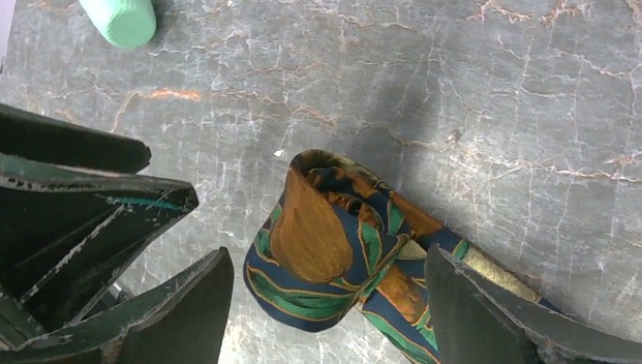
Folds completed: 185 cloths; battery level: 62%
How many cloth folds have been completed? 185 cloths
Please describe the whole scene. A crumpled cloth patterned in dark blue, green and brownish orange lies on a grey, cracked-looking surface. Dark gripper parts reach in from the left and bottom edges. Part of a pale green object with a rounded end shows at the top left.
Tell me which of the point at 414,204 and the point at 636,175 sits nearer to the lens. point at 636,175
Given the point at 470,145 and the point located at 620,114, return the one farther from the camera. point at 470,145
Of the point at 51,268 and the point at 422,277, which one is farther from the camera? point at 422,277
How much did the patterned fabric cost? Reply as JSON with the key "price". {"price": "can't tell from the photo"}
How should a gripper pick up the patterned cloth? Pinch a raised fold gently and lift.
